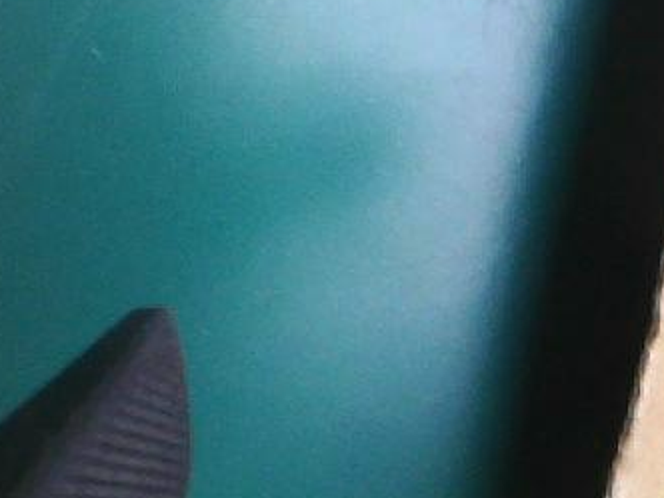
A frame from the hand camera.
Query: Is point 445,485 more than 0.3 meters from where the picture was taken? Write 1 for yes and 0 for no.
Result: 0
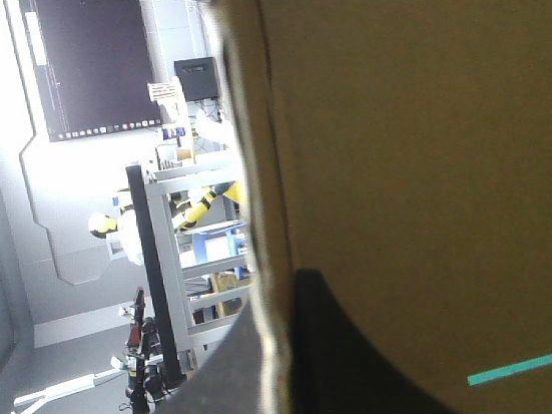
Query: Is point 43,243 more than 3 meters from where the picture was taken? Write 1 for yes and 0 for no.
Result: 1
